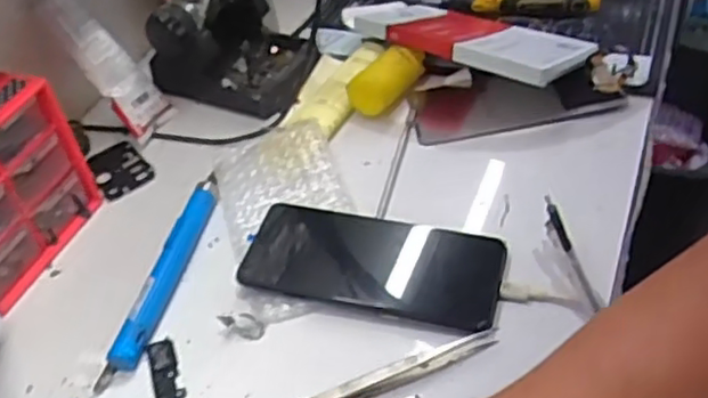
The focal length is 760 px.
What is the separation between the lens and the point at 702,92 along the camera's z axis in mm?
1346

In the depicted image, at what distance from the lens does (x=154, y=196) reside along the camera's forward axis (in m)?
0.596

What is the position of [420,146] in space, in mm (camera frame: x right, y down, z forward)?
(52, -42, 599)

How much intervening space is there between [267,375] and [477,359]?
0.127 metres

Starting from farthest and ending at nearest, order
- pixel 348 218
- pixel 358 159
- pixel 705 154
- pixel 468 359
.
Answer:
1. pixel 705 154
2. pixel 358 159
3. pixel 348 218
4. pixel 468 359

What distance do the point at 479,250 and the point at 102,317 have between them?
261mm

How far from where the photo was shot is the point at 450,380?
44.7cm

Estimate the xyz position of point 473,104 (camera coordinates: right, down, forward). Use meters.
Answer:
(0.100, -0.079, 0.637)

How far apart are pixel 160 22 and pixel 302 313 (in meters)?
0.285

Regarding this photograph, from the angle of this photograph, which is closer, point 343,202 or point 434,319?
point 434,319

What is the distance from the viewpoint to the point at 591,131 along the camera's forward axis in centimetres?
59.9

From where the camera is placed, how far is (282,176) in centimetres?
57.7

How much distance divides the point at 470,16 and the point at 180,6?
268mm

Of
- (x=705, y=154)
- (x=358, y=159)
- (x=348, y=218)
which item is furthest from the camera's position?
(x=705, y=154)

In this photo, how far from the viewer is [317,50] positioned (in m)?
0.693

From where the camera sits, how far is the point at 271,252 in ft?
1.664

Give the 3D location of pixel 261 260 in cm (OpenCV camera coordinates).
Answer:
(-6.2, 4.1, 50.5)

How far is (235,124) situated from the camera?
2.158ft

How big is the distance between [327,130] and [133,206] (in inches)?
6.54

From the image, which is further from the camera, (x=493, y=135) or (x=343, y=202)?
(x=493, y=135)

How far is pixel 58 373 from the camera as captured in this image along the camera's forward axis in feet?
1.578

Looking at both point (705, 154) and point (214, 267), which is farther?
point (705, 154)

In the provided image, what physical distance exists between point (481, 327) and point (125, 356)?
8.73 inches
